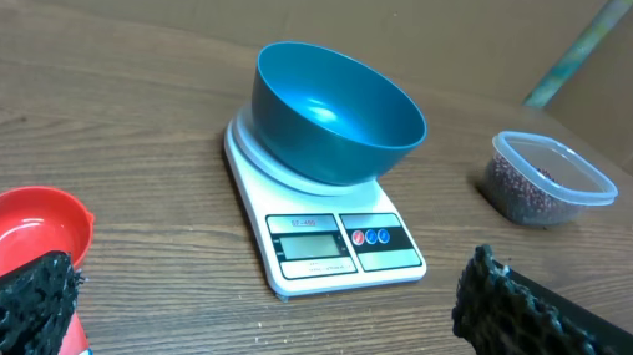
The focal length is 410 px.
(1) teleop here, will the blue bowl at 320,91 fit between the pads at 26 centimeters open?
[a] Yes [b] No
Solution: [a] Yes
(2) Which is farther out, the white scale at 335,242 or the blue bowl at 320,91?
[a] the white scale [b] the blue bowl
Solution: [b] the blue bowl
